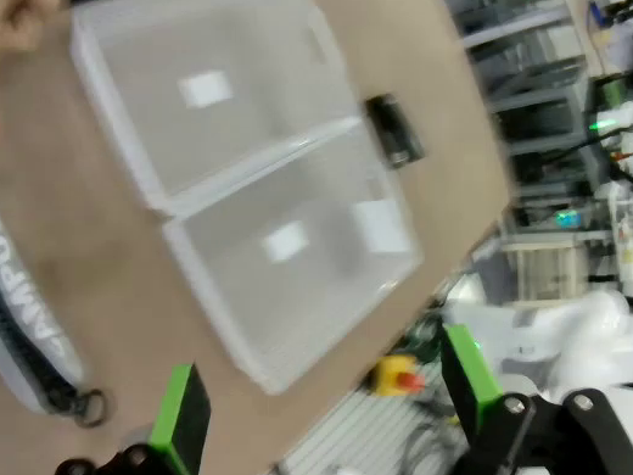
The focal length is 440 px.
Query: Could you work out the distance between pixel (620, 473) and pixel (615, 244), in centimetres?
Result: 262.4 cm.
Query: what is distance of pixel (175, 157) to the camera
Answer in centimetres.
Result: 45.9 cm.
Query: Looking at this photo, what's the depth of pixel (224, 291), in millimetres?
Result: 495 mm.
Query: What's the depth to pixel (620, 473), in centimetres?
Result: 6.6 cm.
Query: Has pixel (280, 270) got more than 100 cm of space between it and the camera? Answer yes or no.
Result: No.
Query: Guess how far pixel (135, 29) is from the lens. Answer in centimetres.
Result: 42.2 cm.
